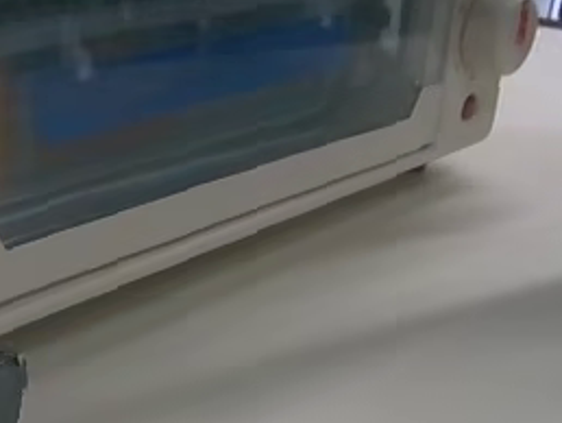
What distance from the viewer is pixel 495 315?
334 millimetres

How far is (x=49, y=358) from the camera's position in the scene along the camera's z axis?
0.955ft

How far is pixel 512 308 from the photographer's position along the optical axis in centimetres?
34.0

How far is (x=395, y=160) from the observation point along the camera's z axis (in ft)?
1.292

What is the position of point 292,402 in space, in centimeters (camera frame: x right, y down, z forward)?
(0.4, 6.2, 27.7)

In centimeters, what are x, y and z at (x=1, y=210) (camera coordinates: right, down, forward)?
(-8.4, 0.0, 25.7)

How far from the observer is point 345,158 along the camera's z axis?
36.6 cm

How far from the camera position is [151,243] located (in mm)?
300

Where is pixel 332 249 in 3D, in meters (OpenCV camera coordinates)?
(0.022, 0.017, 0.374)

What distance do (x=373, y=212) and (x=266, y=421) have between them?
6.49 inches

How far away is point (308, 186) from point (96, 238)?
0.338 feet

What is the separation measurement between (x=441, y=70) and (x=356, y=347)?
14.9cm

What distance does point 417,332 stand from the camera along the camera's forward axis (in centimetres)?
31.9

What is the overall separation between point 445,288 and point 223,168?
105 mm

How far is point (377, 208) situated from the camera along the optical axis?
415 mm

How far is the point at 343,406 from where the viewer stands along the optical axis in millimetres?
275
